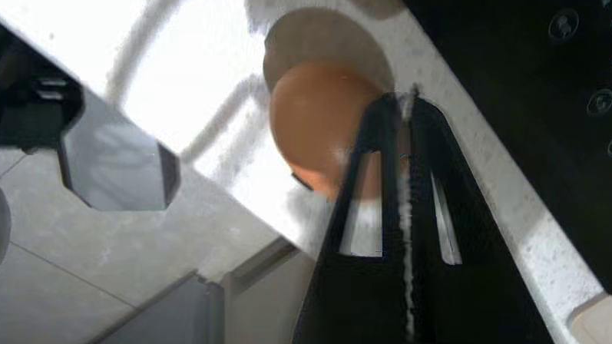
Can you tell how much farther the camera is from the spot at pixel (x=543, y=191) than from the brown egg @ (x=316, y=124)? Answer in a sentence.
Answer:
How much farther the spot at pixel (x=543, y=191) is than the brown egg @ (x=316, y=124) from the camera: 8.9 cm.
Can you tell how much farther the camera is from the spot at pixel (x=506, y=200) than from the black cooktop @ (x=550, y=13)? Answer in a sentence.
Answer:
How much farther the spot at pixel (x=506, y=200) is than the black cooktop @ (x=550, y=13) from the camera: 6.7 cm.
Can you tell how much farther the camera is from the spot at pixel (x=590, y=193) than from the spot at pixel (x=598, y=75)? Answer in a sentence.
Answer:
How much farther the spot at pixel (x=590, y=193) is than the spot at pixel (x=598, y=75) from the camera: 4.2 cm.
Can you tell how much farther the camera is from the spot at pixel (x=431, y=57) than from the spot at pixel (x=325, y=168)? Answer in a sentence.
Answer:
How much farther the spot at pixel (x=431, y=57) is than the spot at pixel (x=325, y=168) from the camera: 4.5 cm.
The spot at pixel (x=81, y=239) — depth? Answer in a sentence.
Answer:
The z-distance from the camera to the spot at pixel (x=81, y=239) is 128.2 cm.
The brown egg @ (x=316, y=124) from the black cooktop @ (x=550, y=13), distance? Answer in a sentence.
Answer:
The vector from the brown egg @ (x=316, y=124) to the black cooktop @ (x=550, y=13) has a length of 10.2 cm.
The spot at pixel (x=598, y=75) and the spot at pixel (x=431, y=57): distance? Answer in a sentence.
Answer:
From the spot at pixel (x=598, y=75) to the spot at pixel (x=431, y=57) it is 7.1 cm.
